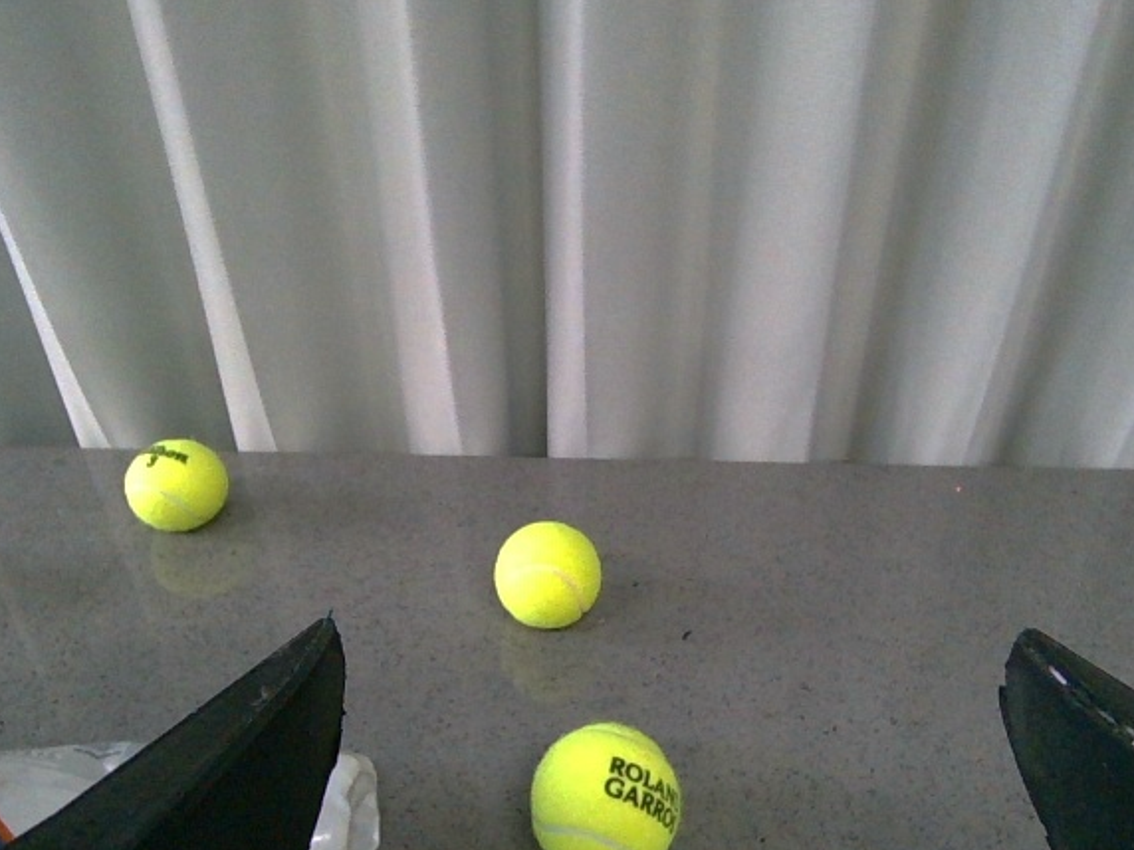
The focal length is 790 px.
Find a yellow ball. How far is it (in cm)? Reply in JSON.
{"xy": [605, 785], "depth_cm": 33.2}
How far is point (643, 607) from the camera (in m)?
0.53
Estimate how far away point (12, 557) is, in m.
0.57
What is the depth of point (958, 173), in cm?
60.5
